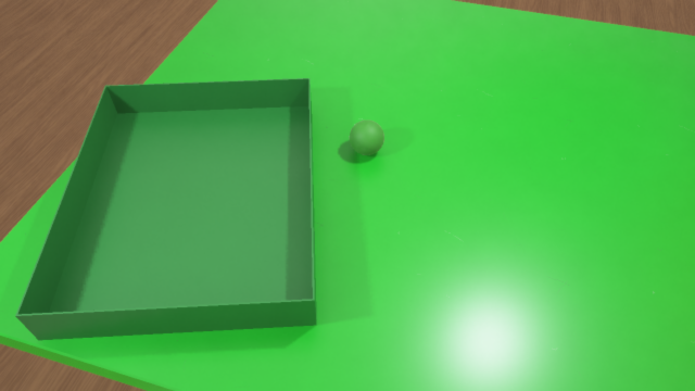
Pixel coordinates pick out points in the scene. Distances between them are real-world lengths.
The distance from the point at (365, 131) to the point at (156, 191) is 25.1 cm.
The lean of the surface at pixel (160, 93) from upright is 0 degrees.
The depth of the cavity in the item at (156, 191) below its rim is 4.5 cm.
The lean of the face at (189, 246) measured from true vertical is 90 degrees.
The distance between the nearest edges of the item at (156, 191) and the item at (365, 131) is 4.5 cm.
